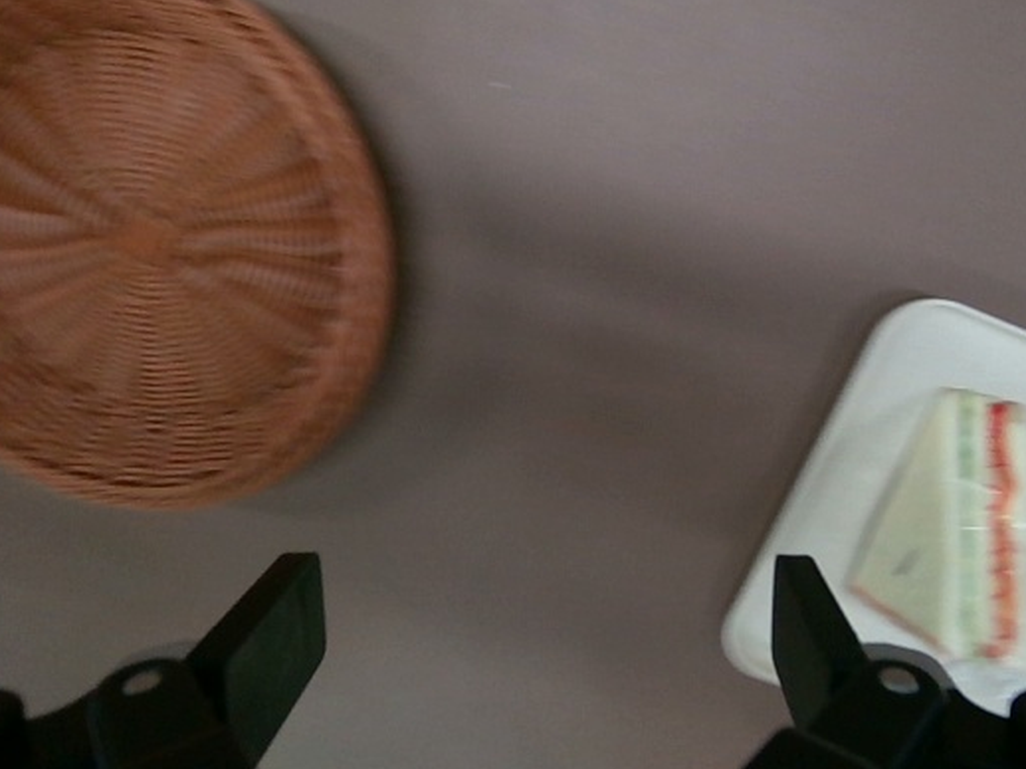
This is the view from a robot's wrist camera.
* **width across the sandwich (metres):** 0.086
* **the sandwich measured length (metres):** 0.139
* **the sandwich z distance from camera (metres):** 0.402
